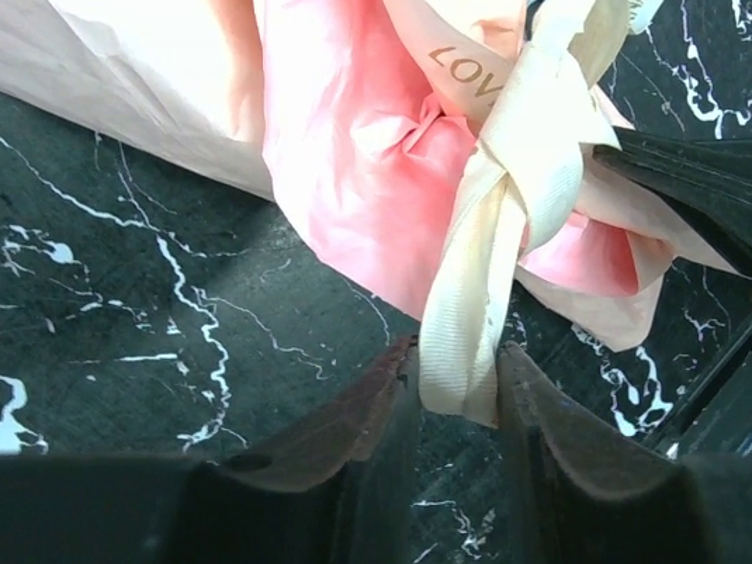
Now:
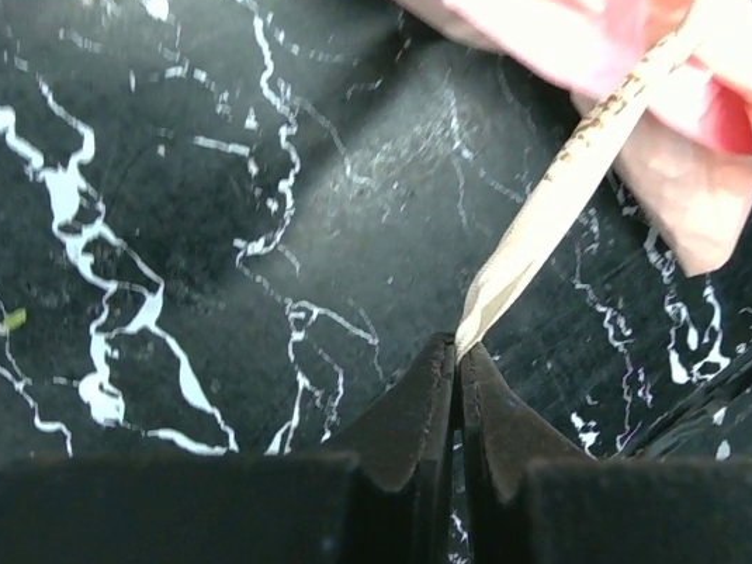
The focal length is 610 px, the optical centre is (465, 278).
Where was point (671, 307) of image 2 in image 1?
[607, 374]
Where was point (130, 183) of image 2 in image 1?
[71, 415]
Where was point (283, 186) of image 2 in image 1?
[218, 376]
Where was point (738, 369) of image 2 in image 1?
[683, 404]
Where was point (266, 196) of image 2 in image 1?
[203, 389]
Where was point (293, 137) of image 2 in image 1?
[218, 332]
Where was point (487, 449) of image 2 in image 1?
on the gripper
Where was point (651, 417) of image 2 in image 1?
hidden
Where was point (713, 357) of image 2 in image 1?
[656, 406]
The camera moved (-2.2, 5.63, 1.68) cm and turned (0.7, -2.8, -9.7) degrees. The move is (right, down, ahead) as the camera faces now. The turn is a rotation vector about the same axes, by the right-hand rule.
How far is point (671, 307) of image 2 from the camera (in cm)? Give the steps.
Same point in image 1: (607, 374)
Lens distortion: small
Corrected for the turn = (607, 374) rotated by (-0.7, 2.8, 9.7) degrees = (620, 408)
Disparity in y = 408 - 307 = 101 px
Pixels from centre = 408 - 278 = 130 px
Depth = (focal length * move down - pixels from centre * move ahead) / disparity = (610 * 5.63 - 130 * 1.68) / 101 = (3434.3 - 218.4) / 101 = 3215.9 / 101 = 31.8 cm
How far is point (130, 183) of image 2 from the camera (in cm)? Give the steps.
Same point in image 1: (71, 415)
Lens distortion: small
Corrected for the turn = (71, 415) rotated by (-0.7, 2.8, 9.7) degrees = (94, 355)
Disparity in y = 355 - 183 = 172 px
Pixels from centre = 355 - 278 = 77 px
Depth = (focal length * move down - pixels from centre * move ahead) / disparity = (610 * 5.63 - 77 * 1.68) / 172 = (3434.3 - 129.36) / 172 = 3304.94 / 172 = 19.2 cm
